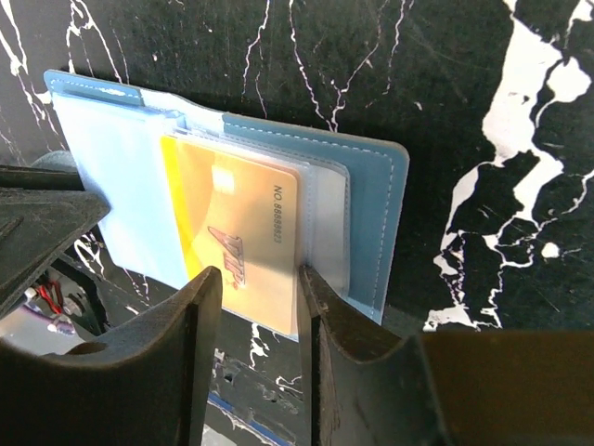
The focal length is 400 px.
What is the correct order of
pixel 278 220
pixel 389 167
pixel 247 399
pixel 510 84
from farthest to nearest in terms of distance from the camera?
1. pixel 247 399
2. pixel 278 220
3. pixel 389 167
4. pixel 510 84

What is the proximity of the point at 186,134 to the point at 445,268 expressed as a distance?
97 millimetres

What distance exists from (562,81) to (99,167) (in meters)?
0.167

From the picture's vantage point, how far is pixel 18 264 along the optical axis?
0.546 feet

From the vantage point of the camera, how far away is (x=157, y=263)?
0.639ft

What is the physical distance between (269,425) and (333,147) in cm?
21.3

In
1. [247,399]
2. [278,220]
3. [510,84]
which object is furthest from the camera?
[247,399]

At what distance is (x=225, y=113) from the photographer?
13.3 centimetres

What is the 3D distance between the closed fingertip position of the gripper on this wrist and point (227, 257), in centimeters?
2.0

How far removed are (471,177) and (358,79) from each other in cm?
3.9

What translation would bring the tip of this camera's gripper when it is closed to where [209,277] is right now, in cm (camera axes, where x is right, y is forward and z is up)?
(-1.3, -2.2, 0.2)

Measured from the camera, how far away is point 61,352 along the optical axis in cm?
42.8

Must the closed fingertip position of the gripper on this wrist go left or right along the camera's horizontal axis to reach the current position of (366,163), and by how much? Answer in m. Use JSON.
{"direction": "right", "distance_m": 0.035}

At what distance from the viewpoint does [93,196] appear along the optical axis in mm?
179

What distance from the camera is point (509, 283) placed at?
0.119 m

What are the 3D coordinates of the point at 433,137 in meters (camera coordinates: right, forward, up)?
(0.036, 0.107, 0.022)

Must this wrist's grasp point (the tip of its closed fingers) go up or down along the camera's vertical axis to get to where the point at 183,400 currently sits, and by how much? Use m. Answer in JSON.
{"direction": "down", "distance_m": 0.020}

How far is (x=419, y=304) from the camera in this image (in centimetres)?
14.0

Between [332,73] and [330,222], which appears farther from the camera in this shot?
[330,222]

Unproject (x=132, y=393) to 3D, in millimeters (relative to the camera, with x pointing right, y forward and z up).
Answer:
(-24, 56, -25)

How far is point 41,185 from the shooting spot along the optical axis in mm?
177

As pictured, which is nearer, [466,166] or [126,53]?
[466,166]

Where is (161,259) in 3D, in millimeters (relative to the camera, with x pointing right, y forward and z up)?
(-66, 191, -18)

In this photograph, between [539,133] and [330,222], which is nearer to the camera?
[539,133]

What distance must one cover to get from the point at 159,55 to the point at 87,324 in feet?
0.902

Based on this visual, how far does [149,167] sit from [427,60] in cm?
11.0

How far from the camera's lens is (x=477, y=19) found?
88 millimetres
